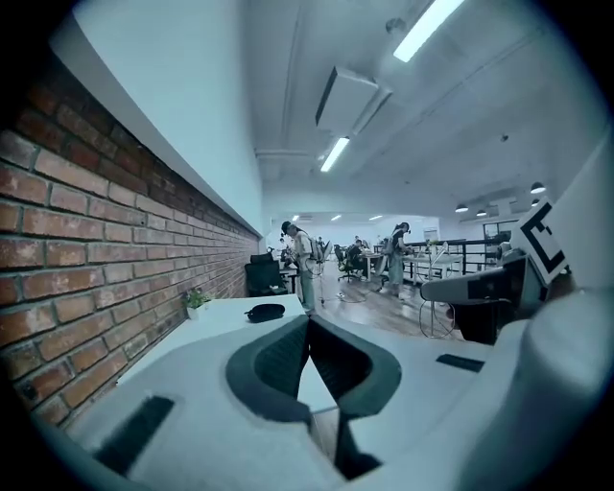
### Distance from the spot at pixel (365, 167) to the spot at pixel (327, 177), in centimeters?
116.9 centimeters.

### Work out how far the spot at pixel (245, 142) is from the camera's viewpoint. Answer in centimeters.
143.1 centimeters.

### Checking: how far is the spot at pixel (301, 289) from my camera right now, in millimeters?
2459 millimeters.

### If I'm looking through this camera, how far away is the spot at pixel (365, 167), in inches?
148.6 inches.

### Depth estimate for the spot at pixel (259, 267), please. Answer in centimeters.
206.6 centimeters.

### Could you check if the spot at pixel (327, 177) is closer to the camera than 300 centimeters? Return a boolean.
False

